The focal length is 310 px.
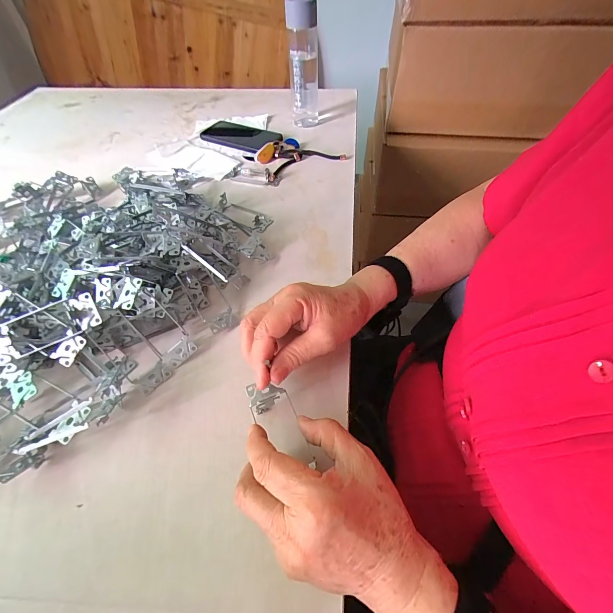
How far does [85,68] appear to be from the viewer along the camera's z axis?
120.5 cm

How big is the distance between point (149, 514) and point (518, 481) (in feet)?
0.889

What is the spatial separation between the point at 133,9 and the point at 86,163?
3.186ft

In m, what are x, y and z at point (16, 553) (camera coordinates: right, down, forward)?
(-0.223, 0.190, 0.236)

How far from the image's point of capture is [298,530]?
0.190 metres

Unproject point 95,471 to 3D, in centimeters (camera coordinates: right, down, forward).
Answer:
(-18.7, 14.6, 27.2)

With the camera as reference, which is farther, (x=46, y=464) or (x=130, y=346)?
(x=130, y=346)

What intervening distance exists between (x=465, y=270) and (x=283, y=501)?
1.007 feet

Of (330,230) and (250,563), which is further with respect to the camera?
(330,230)

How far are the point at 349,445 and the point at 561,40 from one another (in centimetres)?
92.0

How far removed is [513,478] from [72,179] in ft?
2.199

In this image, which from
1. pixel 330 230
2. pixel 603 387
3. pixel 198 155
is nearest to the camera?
pixel 603 387

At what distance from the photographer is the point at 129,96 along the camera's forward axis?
0.751m

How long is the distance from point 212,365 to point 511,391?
0.269 m

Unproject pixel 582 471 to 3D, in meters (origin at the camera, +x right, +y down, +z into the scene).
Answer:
(0.139, 0.083, 0.154)

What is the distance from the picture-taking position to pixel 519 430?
183 mm

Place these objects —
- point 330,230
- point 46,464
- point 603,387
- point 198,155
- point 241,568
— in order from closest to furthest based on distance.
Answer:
point 603,387, point 241,568, point 46,464, point 330,230, point 198,155

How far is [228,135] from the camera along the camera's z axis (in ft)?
1.975

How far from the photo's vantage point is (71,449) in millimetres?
283

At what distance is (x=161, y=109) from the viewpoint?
726 mm

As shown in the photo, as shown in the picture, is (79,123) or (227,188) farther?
(79,123)

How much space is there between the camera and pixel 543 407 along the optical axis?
0.178m

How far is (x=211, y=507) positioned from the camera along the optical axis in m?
0.254
